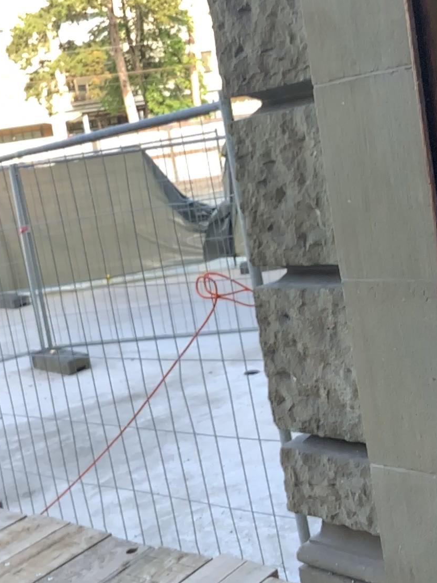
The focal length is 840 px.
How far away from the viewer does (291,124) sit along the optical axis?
2.33 meters

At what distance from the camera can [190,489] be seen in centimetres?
471

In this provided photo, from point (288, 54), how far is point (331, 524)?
4.56ft

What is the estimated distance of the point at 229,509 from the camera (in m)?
4.36

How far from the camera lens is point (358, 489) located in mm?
2459

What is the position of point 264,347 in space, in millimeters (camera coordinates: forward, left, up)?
(2575, -141, -172)

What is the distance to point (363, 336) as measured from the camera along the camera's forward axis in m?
2.26

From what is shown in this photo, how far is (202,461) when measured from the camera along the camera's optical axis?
199 inches

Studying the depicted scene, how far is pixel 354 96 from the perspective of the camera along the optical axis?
2069mm

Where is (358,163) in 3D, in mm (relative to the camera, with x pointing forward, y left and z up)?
(2111, -354, 322)

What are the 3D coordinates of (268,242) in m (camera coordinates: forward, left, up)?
(2.47, -0.15, 0.15)

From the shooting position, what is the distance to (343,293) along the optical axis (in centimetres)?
230

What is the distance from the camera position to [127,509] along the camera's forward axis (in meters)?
4.63
